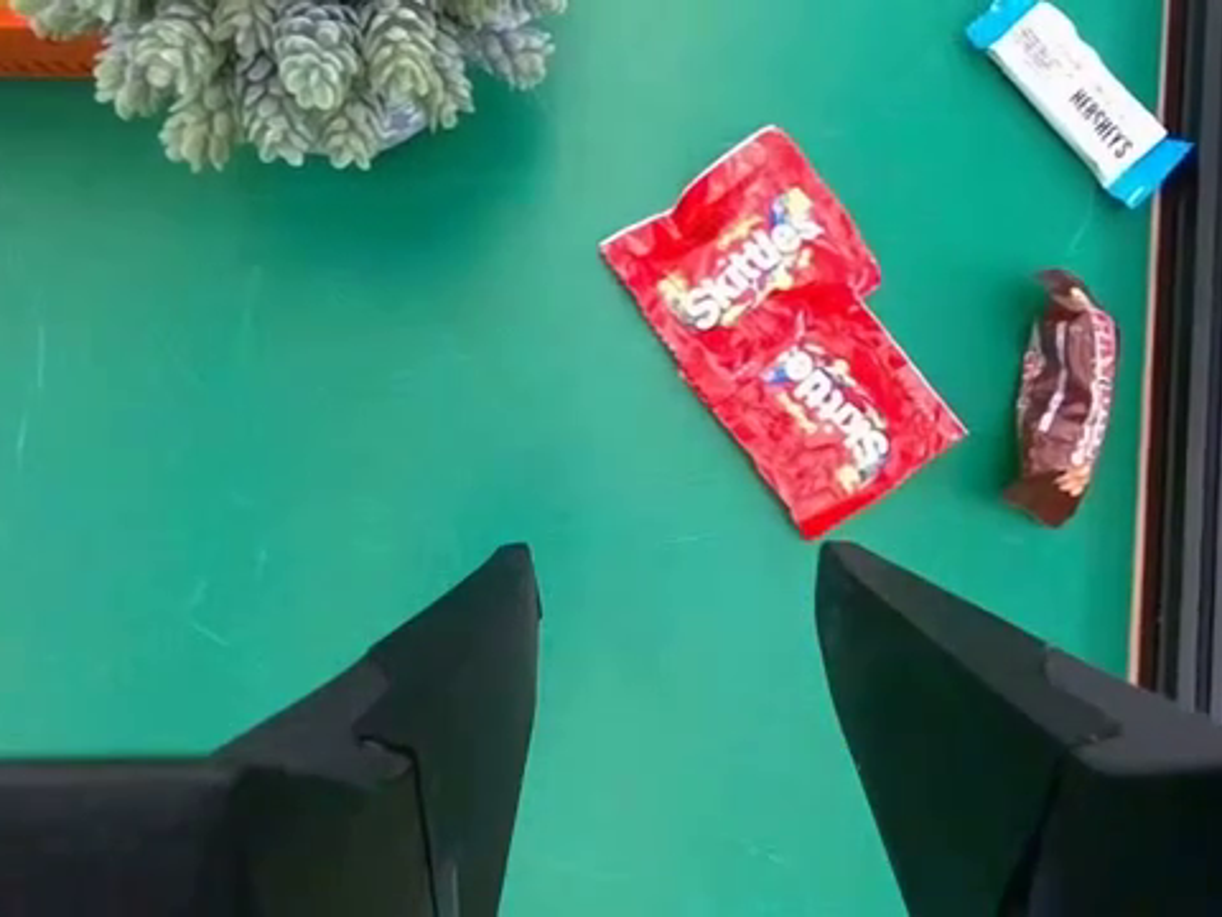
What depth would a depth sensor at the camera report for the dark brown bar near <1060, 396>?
11.7 inches
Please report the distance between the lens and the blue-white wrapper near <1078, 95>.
12.4 inches
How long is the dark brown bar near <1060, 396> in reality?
3.6 inches
